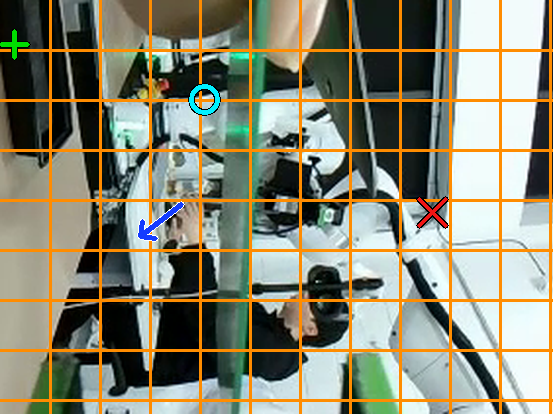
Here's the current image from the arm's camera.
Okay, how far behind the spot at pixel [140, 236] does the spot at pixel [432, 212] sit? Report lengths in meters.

I'd say 3.16 m.

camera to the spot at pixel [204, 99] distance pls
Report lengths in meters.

It's 1.94 m away.

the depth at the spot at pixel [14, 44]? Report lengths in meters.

Maybe 0.61 m.

